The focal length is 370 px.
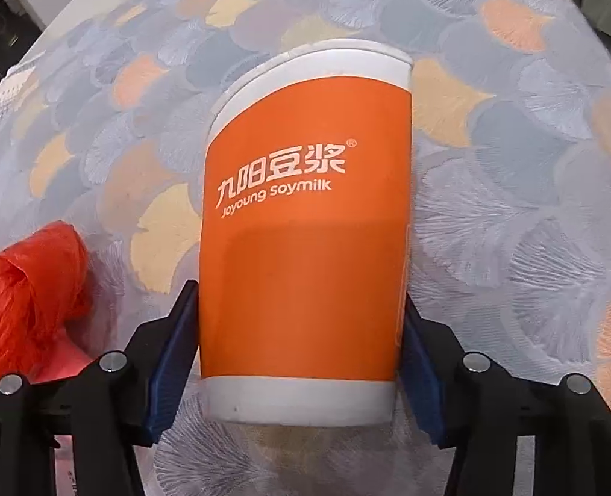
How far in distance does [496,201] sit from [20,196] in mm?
308

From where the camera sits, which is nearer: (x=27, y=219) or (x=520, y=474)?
(x=520, y=474)

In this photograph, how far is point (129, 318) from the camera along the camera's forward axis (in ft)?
0.509

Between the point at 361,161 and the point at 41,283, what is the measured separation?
0.405ft

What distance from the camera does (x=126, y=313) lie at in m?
0.157

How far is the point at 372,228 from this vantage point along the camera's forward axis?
0.091 meters

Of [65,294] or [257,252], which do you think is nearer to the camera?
[257,252]

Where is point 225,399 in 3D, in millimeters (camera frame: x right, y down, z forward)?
(-20, 40, 90)

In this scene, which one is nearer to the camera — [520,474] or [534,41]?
[520,474]

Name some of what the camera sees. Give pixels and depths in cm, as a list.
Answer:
- orange soymilk cup (308, 232): 8.9 cm

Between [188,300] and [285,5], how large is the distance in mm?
229

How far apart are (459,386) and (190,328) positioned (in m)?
0.074

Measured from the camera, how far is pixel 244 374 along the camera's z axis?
0.088 metres

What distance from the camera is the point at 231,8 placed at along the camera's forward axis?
0.803 ft

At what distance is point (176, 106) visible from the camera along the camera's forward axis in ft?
0.692

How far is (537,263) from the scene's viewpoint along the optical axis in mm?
120

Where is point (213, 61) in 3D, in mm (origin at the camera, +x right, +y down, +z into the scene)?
(-62, -124, 221)

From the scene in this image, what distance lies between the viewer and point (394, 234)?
94mm
